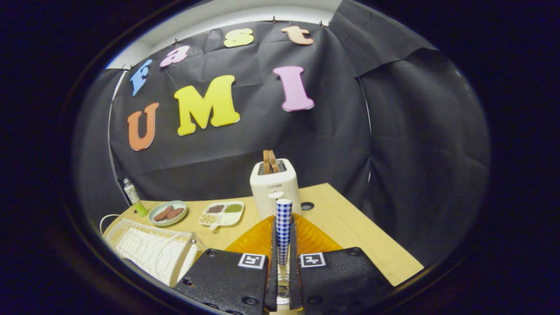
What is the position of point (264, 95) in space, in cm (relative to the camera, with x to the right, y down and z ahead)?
(-9.7, -37.7, 62.6)

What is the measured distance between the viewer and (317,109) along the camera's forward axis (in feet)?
2.21

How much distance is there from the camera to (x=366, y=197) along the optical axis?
31.38 inches

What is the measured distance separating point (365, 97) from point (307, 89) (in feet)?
1.18

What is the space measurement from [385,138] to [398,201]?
38.7 centimetres

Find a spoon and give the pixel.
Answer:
(283, 222)

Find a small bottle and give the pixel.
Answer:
(133, 196)

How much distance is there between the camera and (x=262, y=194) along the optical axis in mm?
355

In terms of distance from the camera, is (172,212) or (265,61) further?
(265,61)

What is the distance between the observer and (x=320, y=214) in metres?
0.45

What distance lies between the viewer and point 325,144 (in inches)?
28.06

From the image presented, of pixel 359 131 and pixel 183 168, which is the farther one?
pixel 359 131

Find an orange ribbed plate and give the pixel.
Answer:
(315, 238)

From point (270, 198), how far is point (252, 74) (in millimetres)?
693

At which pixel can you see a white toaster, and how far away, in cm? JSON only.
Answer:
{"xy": [274, 187], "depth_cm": 34.6}

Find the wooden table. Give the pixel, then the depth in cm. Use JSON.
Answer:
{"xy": [358, 236], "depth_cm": 29.2}

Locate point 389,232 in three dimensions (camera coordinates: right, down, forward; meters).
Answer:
(0.604, 0.470, 0.523)

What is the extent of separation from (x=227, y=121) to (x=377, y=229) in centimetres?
78.8

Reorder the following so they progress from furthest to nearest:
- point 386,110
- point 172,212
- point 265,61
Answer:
point 265,61 > point 386,110 > point 172,212

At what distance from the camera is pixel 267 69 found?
0.59 m

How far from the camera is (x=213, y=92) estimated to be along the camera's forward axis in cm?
58.2

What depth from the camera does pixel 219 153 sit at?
651 mm

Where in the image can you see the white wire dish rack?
(149, 249)
